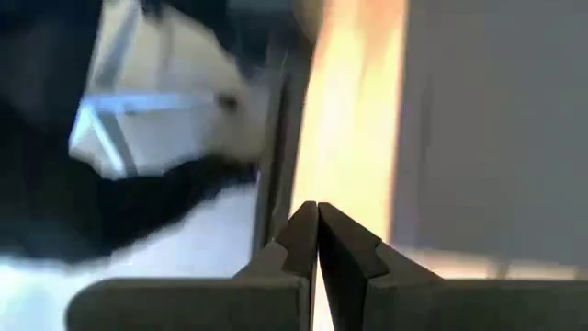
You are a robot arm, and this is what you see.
Need depth of the spot at (449, 92) from the camera.
Looks like 141 millimetres.

Estimate how far from the lens the spot at (475, 22) is.
Maybe 137 millimetres.

the depth at the spot at (441, 255)?
145 millimetres, roughly.

the depth at the spot at (483, 221)?
140 millimetres, roughly.

